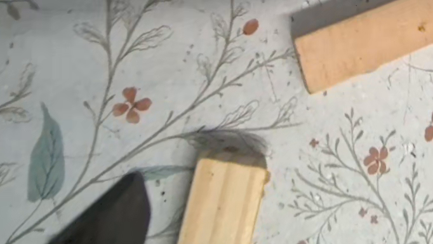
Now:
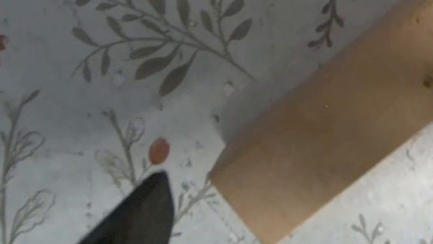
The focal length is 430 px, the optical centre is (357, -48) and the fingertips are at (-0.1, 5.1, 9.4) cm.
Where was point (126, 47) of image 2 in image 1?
out of view
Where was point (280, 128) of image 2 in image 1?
[342, 23]
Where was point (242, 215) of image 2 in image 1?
[303, 69]
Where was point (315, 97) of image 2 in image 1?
[365, 15]
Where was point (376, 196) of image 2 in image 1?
[364, 98]
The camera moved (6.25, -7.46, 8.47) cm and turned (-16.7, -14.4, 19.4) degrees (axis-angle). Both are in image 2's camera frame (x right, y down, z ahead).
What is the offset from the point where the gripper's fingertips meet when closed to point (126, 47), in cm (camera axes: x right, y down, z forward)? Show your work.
Match in image 1: out of view, so can't triangulate
Depth by eye: about 12.1 cm
Right of the camera: about -6.5 cm
Down from the camera: about 2.5 cm
From the fingertips = (right, down, depth) - fingertips = (-6.5, 2.5, 12.1) - (-0.1, 5.1, 9.4) = (-6.4, -2.6, 2.7) cm
Between the fingers? no
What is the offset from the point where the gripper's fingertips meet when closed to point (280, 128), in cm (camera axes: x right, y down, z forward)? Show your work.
Match in image 1: (342, 23)
Lens distortion: small
With the camera's turn undone = (342, 23) rotated by (16.7, 14.4, -19.4) degrees = (454, -119)
Shift in y = -119 - 128 = -247 px
Pixels from centre = -119 - (-48) = -71 px
Depth = (focal length * move down - pixels from centre * move ahead) / shift = (430 * (-7.46) - (-71) * 8.47) / (-247) = (-3207.8 - (-601.37)) / (-247) = -2606.43 / (-247) = 10.6 cm
Right of the camera: about -1.9 cm
Down from the camera: about 4.0 cm
From the fingertips = (right, down, depth) - fingertips = (-1.9, 4.0, 10.6) - (-0.1, 5.1, 9.4) = (-1.8, -1.1, 1.2) cm
Between the fingers? no
